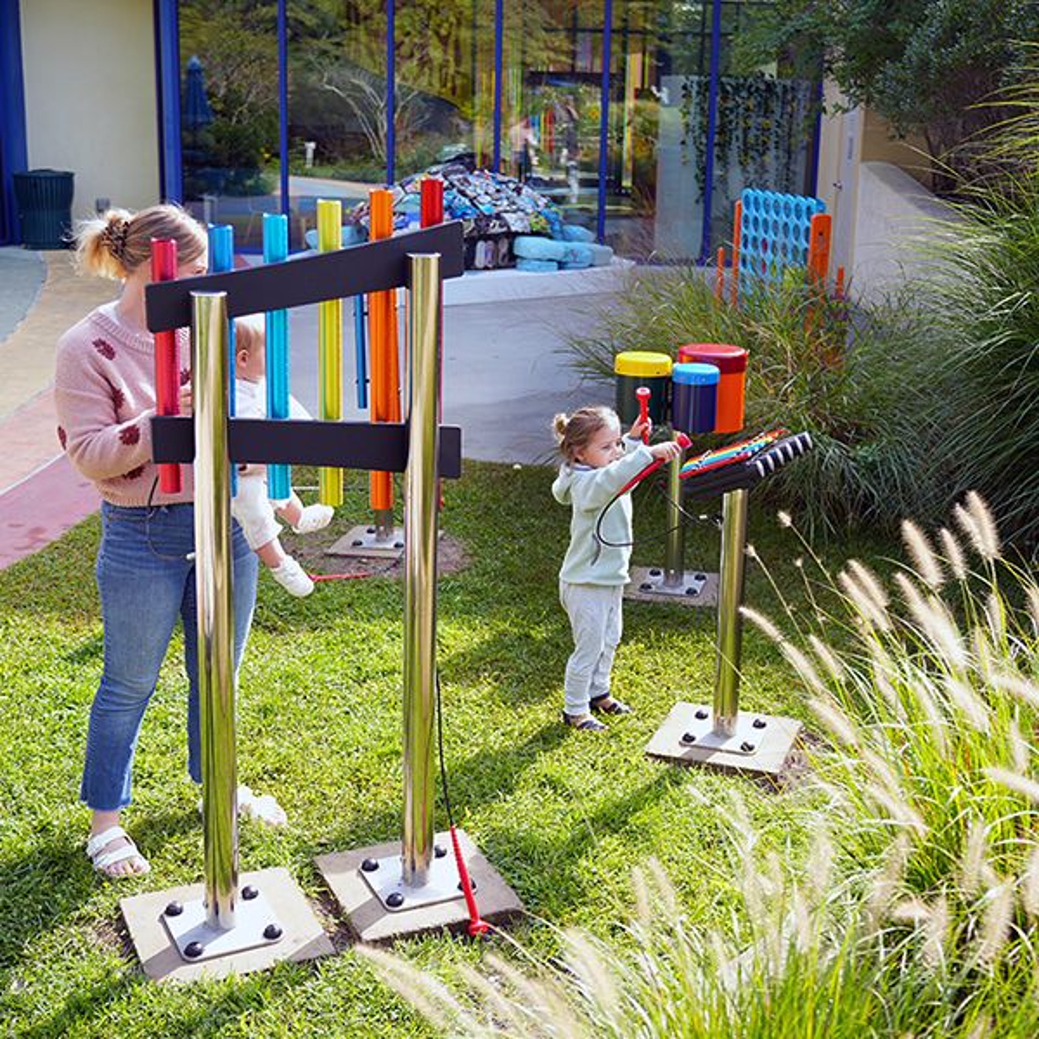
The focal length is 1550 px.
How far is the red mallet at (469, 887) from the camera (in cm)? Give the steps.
Opposite edges: (449, 828), (484, 935)
Real size ~ 31.9 cm
Size in the image = sqrt((484 - 449)**2 + (935 - 828)**2) = 113 px
Distance = focal length * real size / size in the image = 1550 * 31.9 / 113 = 437.6 cm
